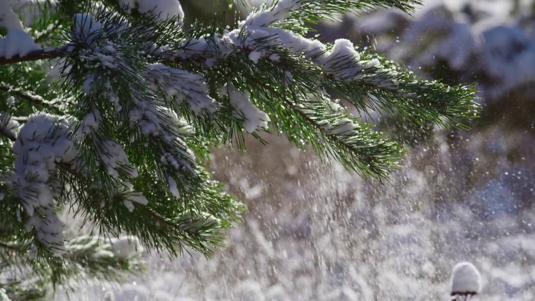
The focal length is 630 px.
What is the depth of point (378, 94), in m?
0.875
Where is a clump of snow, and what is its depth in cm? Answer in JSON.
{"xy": [41, 173], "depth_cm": 96.0}
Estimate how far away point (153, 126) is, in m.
0.832
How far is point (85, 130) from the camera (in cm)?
83.7
